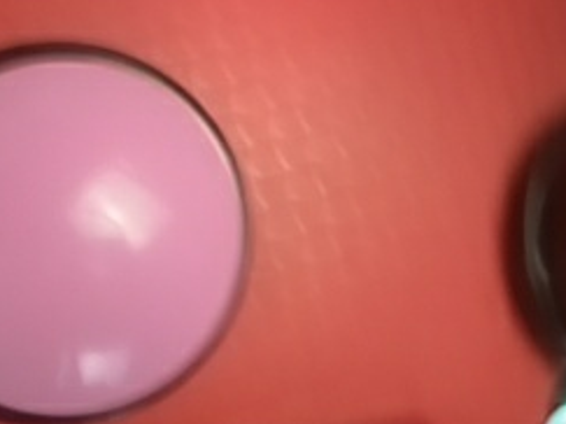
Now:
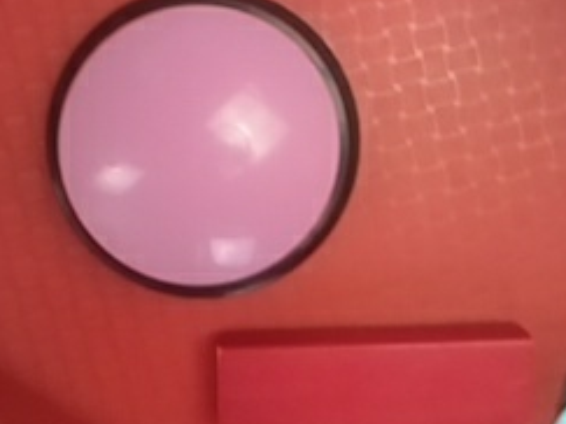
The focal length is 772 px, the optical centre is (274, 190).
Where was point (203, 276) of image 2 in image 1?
[70, 400]
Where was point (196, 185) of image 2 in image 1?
[65, 286]
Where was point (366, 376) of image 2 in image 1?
out of view
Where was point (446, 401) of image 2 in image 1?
out of view
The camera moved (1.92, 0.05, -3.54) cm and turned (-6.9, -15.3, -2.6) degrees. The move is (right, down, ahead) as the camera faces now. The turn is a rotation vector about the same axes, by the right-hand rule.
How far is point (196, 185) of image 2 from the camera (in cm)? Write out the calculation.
Match in image 1: (65, 286)
Lens distortion: small
Without the rotation = (65, 286) rotated by (6.9, 15.3, 2.6) degrees = (275, 186)
Disparity in x = 275 − 196 = 79 px
Pixels from centre = 275 − 274 = 1 px
Depth = (focal length × move right − pixels from centre × move ahead) ÷ disparity = (772 × 1.92 − 1 × (-3.54)) ÷ 79 = (1482.24 − (-3.54)) ÷ 79 = 1485.78 ÷ 79 = 18.8 cm
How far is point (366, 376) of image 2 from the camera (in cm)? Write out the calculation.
Match in image 1: out of view, so can't triangulate
Estimated depth ≈ 21.8 cm
